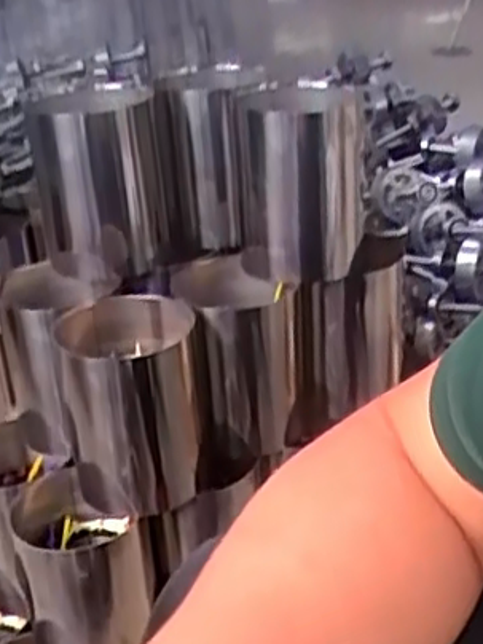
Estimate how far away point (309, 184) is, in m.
0.838
